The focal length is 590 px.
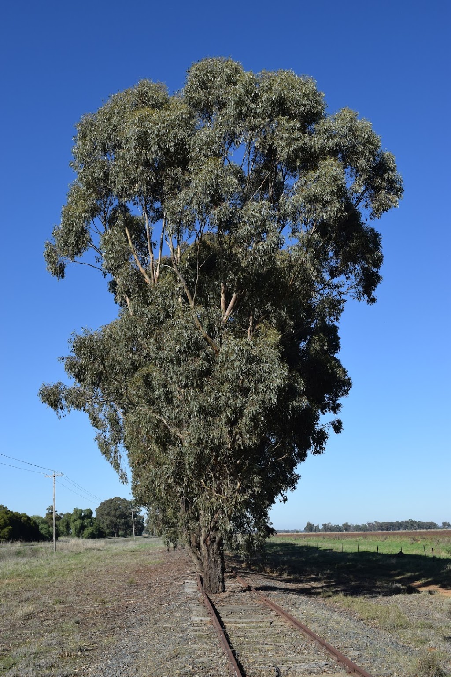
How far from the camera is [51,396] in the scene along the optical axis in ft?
66.1

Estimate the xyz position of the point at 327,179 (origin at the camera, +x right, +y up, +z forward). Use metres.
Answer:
(2.83, 4.44, 16.44)

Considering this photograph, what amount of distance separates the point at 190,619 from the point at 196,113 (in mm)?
14236

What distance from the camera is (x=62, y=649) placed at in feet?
33.3

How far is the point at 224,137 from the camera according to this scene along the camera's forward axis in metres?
17.7

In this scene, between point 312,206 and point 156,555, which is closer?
point 312,206

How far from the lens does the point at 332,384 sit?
2195 centimetres

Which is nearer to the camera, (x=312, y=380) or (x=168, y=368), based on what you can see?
(x=168, y=368)

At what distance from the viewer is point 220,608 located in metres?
13.6

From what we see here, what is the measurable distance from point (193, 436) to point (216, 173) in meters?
6.94

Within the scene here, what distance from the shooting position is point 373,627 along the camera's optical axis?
39.8 ft

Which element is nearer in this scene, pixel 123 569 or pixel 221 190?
pixel 221 190

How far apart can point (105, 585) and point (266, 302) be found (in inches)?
475

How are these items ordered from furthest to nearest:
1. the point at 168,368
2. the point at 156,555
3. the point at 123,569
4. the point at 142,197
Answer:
the point at 156,555 > the point at 123,569 > the point at 142,197 > the point at 168,368

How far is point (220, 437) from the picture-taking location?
14.9m

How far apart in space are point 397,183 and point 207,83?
22.2 feet

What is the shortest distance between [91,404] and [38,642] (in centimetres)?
1061

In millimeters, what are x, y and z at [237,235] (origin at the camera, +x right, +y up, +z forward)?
(333, 2839, 16219)

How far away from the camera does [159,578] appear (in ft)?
73.9

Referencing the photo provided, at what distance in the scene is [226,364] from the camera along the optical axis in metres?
15.0

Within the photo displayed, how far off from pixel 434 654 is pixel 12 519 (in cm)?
6509

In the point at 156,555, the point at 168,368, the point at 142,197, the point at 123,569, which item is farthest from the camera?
the point at 156,555

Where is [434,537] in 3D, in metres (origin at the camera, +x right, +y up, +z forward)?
(19.08, -18.16, 54.00)
